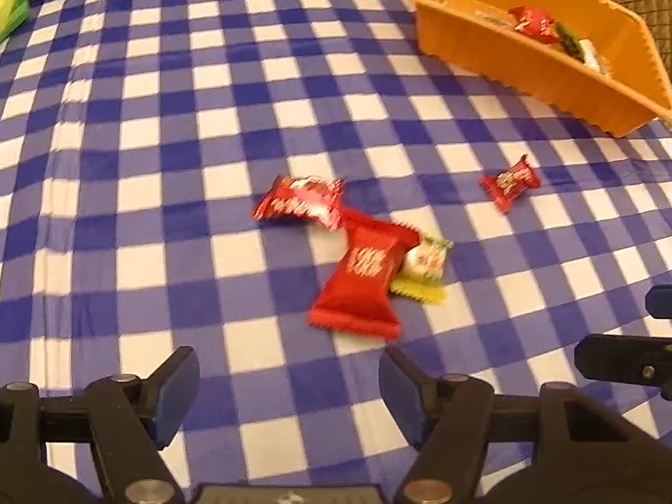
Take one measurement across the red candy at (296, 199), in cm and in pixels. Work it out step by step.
Actual span ≈ 4.5 cm
Edges: (266, 195), (341, 206)
Span in pixels = √((341 - 266)² + (206 - 195)²) = 76 px
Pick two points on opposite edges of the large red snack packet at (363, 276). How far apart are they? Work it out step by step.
Actual span ≈ 6.3 cm
Edges: (352, 331), (376, 219)
Span in pixels = √((376 - 352)² + (331 - 219)²) = 115 px
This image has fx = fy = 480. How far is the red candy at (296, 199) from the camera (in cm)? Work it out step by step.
Depth = focal length · actual span / span in pixels = 480 · 4.5 / 76 = 28.4 cm
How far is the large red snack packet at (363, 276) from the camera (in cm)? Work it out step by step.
Depth = focal length · actual span / span in pixels = 480 · 6.3 / 115 = 26.3 cm
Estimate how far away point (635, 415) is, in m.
0.23
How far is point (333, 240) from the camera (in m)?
0.28
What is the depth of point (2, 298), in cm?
24.3
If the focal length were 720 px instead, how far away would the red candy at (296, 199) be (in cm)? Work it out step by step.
Depth = focal length · actual span / span in pixels = 720 · 4.5 / 76 = 42.6 cm
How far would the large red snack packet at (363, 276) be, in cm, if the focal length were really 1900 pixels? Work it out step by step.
Depth = focal length · actual span / span in pixels = 1900 · 6.3 / 115 = 104.1 cm
